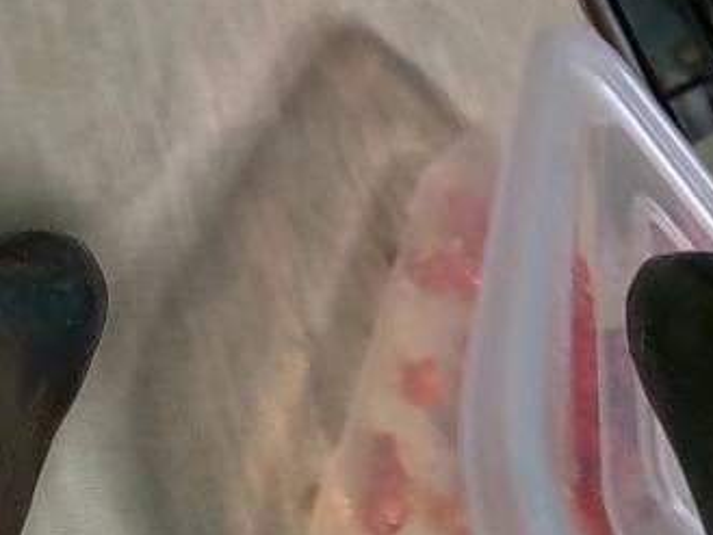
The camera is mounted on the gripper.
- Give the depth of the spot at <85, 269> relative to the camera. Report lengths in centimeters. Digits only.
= 9.9
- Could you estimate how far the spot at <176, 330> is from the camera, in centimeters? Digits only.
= 16.4
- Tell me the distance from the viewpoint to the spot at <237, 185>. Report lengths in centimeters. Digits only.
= 19.4
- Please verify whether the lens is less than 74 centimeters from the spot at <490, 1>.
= Yes
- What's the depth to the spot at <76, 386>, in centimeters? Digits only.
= 10.0
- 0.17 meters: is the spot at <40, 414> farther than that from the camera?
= No
